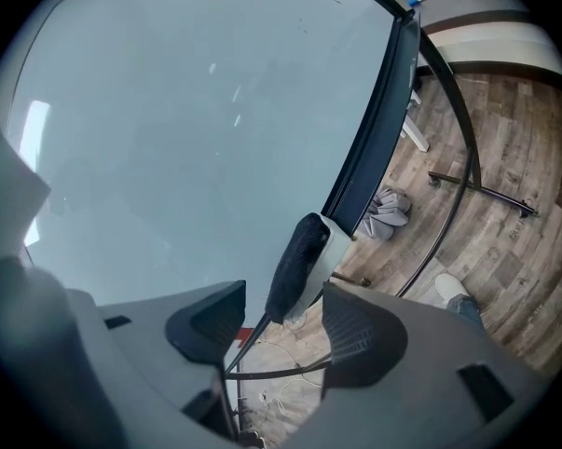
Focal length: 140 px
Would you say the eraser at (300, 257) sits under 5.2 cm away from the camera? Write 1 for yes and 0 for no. 0
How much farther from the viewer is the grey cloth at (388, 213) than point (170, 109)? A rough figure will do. The grey cloth at (388, 213) is farther by 64 cm.
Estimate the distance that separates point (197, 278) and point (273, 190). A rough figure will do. Somewhere around 15 cm.
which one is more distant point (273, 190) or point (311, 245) Point (273, 190) sits farther back.
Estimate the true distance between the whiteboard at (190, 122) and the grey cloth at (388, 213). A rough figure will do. That's roughly 96 cm.
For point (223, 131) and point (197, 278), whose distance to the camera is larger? Looks like point (197, 278).
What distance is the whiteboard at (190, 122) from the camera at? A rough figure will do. About 9 cm from the camera.
